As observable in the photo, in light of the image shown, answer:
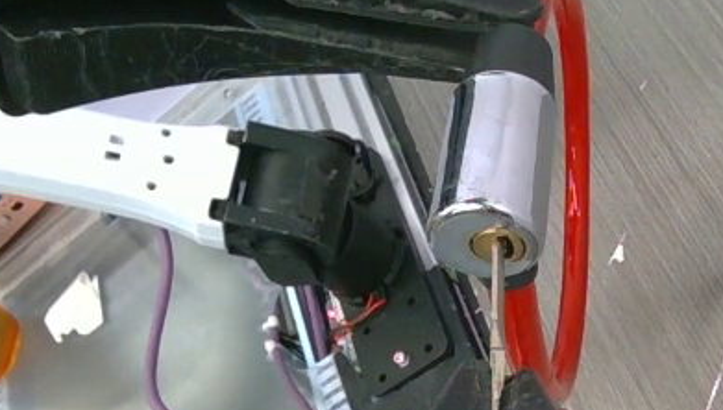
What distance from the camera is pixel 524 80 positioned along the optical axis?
0.174m

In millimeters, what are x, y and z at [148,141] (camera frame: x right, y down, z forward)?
(-119, -35, 498)

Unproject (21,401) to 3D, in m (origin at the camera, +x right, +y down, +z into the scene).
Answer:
(-0.317, 0.189, 0.811)

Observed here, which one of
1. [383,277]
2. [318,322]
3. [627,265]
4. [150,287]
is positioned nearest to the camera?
[627,265]

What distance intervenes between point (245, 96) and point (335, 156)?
30.6 centimetres

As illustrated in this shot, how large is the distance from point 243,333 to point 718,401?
1.263 ft

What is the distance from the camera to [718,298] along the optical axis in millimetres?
431

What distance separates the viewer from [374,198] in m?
0.623

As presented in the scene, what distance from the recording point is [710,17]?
0.513m

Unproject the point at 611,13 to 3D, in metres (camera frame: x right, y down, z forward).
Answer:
(0.180, -0.138, 0.566)

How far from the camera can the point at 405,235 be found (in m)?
0.586

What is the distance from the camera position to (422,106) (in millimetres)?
648

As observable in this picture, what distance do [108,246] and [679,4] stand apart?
572 millimetres

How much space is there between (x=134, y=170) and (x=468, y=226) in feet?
1.203

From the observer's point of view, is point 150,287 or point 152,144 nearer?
point 152,144

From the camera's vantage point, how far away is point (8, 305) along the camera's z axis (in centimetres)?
89.2

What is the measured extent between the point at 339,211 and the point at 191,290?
0.872 feet

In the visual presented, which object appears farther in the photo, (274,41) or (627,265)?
(627,265)

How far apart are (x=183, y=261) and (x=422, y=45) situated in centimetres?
58.0

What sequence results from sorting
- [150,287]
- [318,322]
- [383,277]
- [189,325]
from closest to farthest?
[383,277] → [318,322] → [189,325] → [150,287]

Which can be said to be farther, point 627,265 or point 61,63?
point 627,265

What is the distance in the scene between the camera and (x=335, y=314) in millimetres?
604

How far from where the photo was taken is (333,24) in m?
0.203
